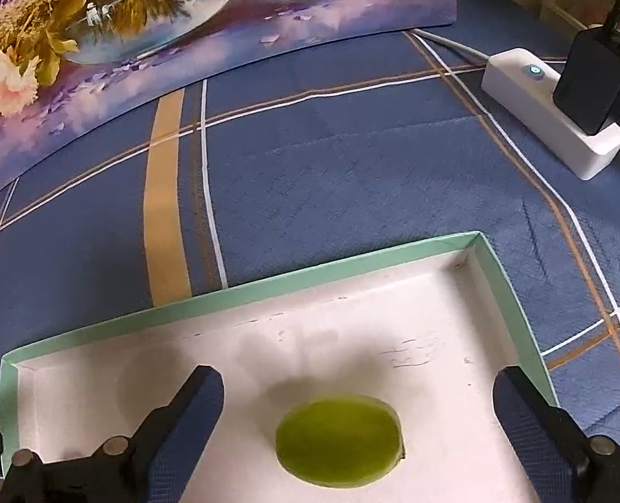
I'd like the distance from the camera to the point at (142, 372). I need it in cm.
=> 17.3 cm
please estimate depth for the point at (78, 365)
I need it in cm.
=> 17.9 cm
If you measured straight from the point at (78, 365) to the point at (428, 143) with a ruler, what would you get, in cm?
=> 25.5 cm
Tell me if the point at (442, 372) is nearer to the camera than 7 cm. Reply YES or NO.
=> NO
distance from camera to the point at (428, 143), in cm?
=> 21.6 cm
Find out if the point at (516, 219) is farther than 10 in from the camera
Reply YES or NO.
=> NO
